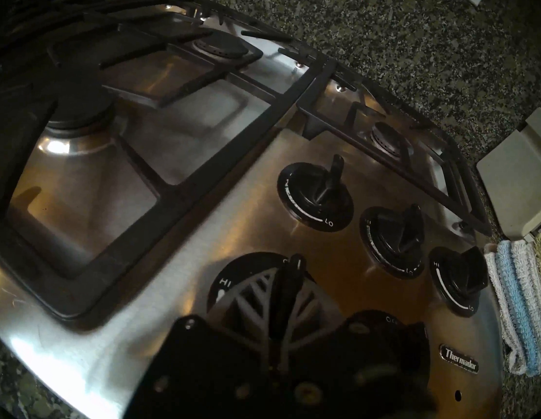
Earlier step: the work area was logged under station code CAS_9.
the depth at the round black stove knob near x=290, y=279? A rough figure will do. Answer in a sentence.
The round black stove knob near x=290, y=279 appears at a camera distance of 107mm.
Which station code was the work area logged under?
CAS_9
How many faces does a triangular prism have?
Five faces
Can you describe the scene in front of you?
I'm looking down at a stainless steel gas cooktop with black grates, burners and several black control knobs. My gripper is at the bottom of the view, close to one of the knobs. The cooktop is set into a dark speckled counter, and a striped cloth lies at the right edge.
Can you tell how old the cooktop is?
No, I can't tell its age.
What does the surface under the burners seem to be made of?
It seems to be made of brushed stainless steel.
